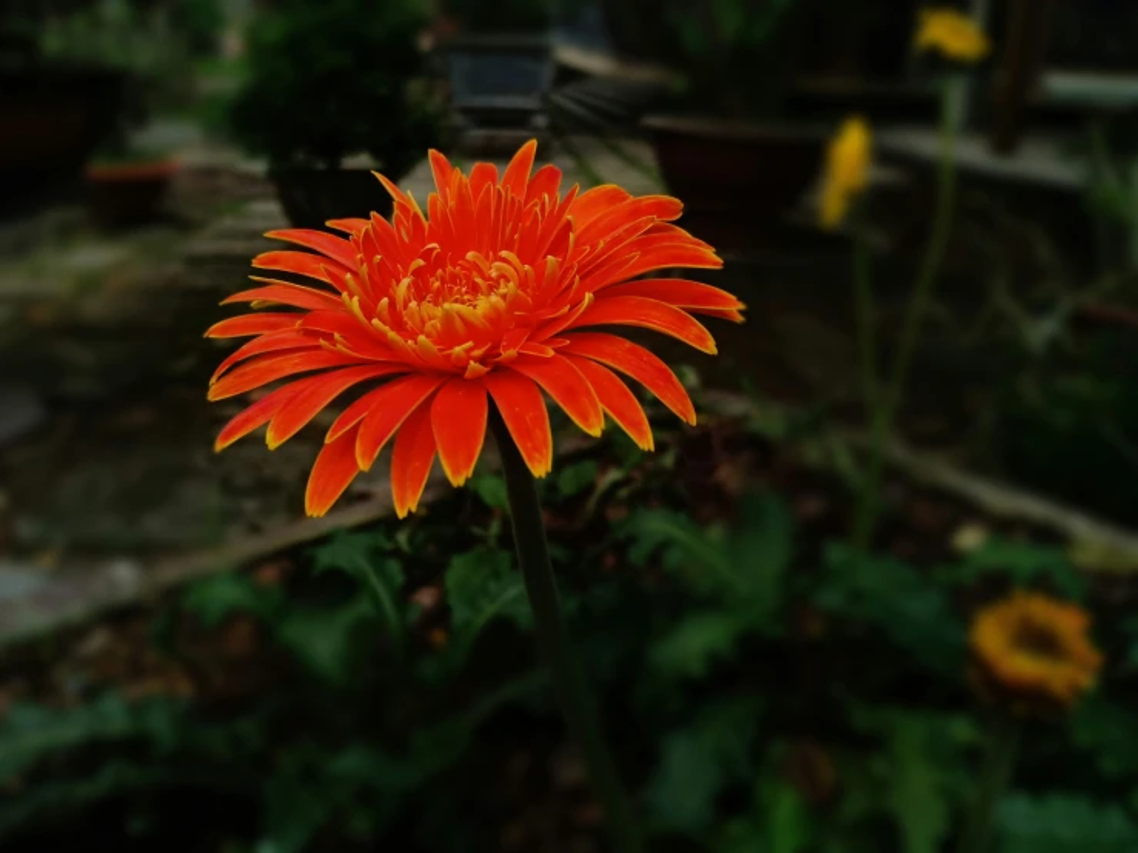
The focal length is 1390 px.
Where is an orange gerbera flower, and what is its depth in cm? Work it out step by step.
Pixel: (465, 322)
Edges: (211, 387), (719, 262)
Size in pixels = sqrt((719 - 211)^2 + (387 - 262)^2) = 523 px
Physical size: about 10.2 cm
Distance = focal length * physical size / size in pixels = 1390 * 10.2 / 523 = 27.1 cm
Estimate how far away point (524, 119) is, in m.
0.307
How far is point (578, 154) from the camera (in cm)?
30.5
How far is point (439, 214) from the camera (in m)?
0.280
